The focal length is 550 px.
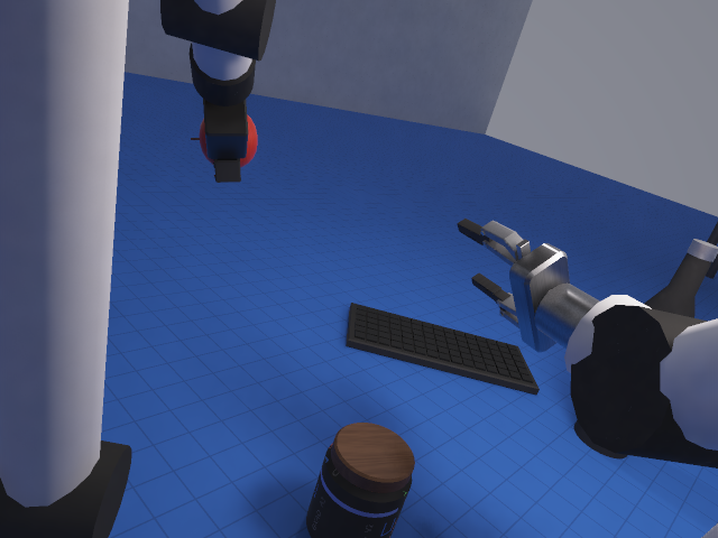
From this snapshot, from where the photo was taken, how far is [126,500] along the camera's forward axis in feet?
1.53

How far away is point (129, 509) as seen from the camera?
459mm

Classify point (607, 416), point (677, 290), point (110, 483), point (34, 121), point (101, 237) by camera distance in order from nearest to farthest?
point (34, 121)
point (101, 237)
point (110, 483)
point (607, 416)
point (677, 290)

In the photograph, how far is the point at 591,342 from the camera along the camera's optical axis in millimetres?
402

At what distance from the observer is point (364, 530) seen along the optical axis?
17.69 inches

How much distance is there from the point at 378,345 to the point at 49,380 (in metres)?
0.59

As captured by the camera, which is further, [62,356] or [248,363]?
[248,363]

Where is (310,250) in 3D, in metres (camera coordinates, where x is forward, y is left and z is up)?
(1.133, 0.101, 0.038)

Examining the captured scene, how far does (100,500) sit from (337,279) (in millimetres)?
745

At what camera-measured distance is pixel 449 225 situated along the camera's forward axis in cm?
164.2

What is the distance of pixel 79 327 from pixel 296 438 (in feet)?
1.28

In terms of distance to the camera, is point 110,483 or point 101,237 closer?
point 101,237

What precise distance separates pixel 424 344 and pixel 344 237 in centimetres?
48.4

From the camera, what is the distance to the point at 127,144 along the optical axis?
4.919 feet

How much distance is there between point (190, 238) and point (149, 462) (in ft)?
1.89

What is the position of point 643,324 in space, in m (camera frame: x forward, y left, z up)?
(0.356, -0.186, -0.036)

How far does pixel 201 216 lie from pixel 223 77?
70.5cm

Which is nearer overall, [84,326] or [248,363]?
[84,326]

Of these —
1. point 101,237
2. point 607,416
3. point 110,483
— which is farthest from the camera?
point 607,416

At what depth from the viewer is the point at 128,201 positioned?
43.64 inches

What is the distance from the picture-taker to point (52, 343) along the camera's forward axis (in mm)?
242

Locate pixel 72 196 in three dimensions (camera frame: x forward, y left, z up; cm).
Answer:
(21.1, 11.1, 2.8)

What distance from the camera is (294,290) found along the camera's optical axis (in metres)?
0.94
